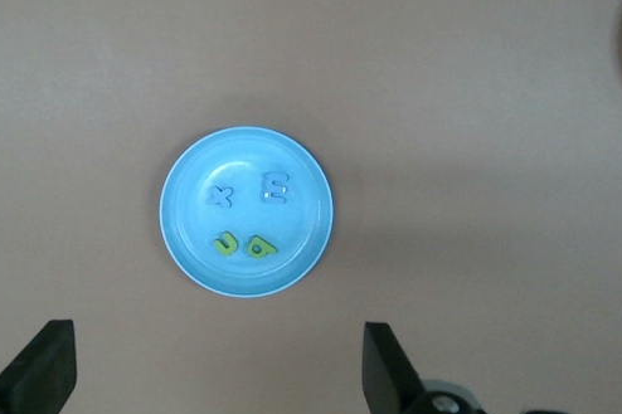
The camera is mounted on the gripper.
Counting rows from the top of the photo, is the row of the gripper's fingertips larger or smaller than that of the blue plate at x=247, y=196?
larger
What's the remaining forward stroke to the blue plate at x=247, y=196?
around 0.419 metres
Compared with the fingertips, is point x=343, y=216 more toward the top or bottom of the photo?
top
